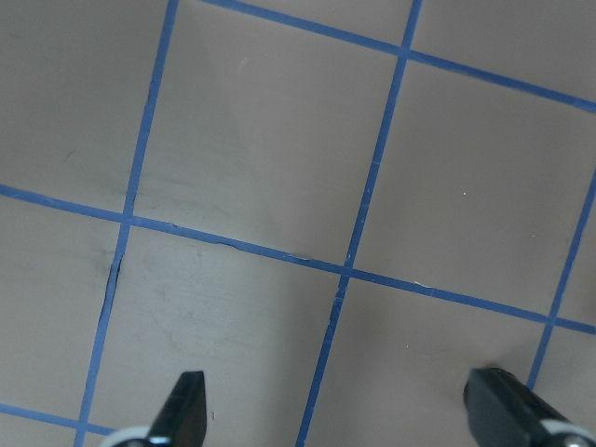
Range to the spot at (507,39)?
17.8in
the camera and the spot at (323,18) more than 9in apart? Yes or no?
Yes
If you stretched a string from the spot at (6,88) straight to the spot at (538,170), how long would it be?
22.2in
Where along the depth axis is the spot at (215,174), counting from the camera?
17.9in
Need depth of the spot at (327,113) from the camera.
17.8in
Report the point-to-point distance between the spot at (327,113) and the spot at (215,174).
5.3in
